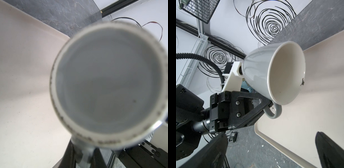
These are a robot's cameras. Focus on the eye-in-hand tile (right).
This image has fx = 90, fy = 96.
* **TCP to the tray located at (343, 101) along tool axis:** 7.8 cm.
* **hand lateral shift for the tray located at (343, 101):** 13.1 cm right.
